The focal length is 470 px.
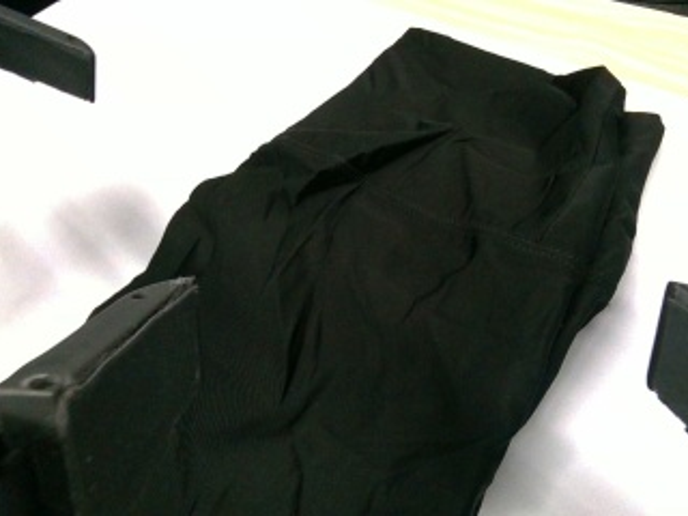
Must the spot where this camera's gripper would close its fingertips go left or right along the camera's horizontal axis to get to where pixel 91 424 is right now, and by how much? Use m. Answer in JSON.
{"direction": "left", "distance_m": 0.046}

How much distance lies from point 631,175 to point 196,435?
204 millimetres

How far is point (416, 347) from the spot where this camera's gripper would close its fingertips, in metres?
0.067

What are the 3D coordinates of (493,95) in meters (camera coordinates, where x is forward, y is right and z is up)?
(0.236, 0.077, 0.084)

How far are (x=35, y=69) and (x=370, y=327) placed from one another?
0.174 m

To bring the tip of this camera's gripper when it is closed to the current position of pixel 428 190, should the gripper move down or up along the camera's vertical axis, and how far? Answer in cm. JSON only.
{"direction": "up", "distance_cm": 3.6}

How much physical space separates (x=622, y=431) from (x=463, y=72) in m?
0.190

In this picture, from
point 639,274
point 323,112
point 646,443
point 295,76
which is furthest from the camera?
point 295,76

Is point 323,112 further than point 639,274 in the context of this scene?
Yes

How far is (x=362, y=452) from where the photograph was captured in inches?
6.36

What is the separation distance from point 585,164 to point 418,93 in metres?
0.105

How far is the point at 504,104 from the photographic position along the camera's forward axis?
23.0 centimetres

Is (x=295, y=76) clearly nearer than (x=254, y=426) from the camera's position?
No

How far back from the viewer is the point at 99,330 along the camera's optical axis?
2.61 inches

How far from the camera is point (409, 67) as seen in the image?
0.866 ft

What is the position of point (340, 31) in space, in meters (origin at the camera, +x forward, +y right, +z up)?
(0.325, -0.002, 0.158)

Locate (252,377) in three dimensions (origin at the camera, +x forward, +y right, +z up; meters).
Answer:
(0.189, -0.036, -0.048)

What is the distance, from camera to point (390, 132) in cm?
22.0

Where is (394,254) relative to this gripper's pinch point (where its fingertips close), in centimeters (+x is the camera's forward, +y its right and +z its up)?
(8.2, 0.4, 0.8)

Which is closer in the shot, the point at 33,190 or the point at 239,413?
the point at 239,413

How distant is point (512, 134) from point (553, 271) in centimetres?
9.2

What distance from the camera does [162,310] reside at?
7.2cm

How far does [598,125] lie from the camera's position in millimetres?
184

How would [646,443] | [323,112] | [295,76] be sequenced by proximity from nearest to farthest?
[646,443], [323,112], [295,76]

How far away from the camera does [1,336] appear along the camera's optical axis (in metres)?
0.246

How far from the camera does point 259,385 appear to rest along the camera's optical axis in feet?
0.613

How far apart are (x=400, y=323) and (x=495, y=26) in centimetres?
24.9
